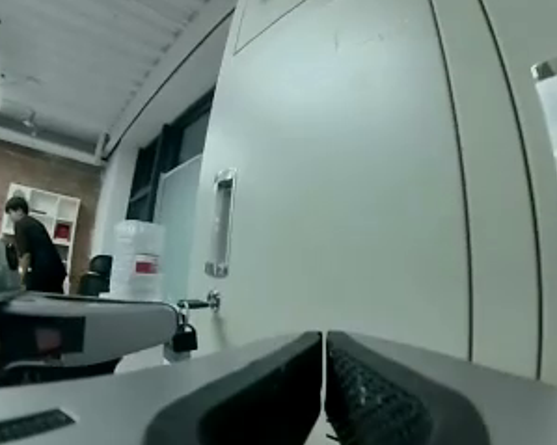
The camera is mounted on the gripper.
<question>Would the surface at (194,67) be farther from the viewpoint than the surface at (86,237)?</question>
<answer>no</answer>
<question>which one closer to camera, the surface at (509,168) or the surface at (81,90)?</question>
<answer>surface at (509,168)</answer>
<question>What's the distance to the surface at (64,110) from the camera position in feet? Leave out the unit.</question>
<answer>10.0</answer>
